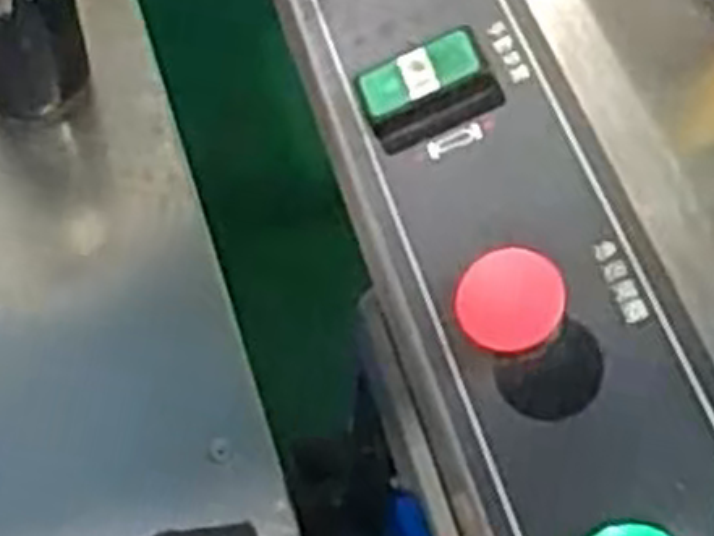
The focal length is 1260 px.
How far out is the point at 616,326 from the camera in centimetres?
47.8

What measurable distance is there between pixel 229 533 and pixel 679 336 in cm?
32.3

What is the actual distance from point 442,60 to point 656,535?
21.8 centimetres

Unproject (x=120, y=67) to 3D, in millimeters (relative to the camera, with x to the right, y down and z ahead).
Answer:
(-167, -142, 876)

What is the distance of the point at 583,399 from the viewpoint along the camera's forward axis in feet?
1.549

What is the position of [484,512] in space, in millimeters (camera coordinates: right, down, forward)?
(46, 89, 473)

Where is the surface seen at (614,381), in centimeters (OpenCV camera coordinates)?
(9.3, 4.1, 47.0)

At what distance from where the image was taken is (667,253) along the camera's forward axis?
1.608 feet

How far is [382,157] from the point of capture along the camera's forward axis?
21.31 inches

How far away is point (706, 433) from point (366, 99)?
0.646 ft

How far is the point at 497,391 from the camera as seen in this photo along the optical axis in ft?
1.582

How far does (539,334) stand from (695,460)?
6.7 cm

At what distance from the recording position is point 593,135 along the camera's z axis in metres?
0.517

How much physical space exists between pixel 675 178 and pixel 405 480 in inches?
15.77

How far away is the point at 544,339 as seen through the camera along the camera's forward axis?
46.2 centimetres

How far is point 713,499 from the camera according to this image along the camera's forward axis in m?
0.442

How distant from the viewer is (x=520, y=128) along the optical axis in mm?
528

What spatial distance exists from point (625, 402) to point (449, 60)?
0.165m
